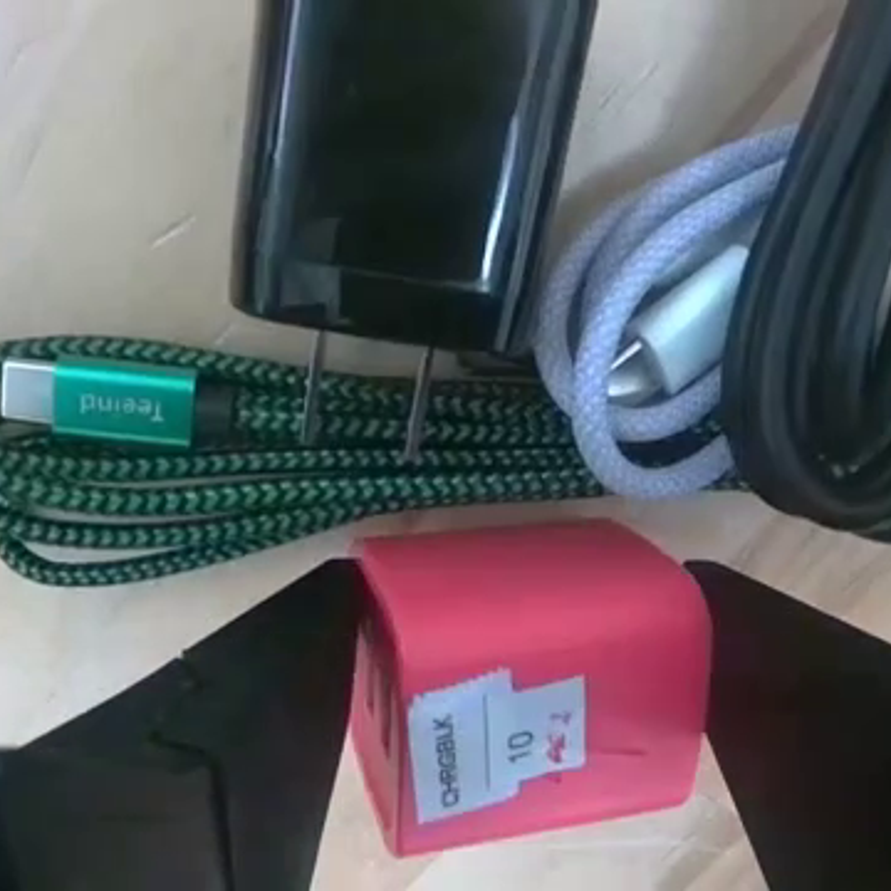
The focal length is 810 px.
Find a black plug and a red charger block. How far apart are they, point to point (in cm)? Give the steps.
Black plug: pixel (404, 149), depth: about 7.8 cm
Red charger block: pixel (516, 669), depth: about 9.3 cm
Gap in the image plane: about 5.5 cm
Depth gap = 9.3 - 7.8 = 1.5 cm
Straight-line distance = sqrt(gap in the image plane^2 + depth gap^2) = sqrt(5.5^2 + 1.5^2) = 5.7 cm
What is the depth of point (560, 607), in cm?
9.5
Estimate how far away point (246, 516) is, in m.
0.105
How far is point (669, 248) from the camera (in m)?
0.086
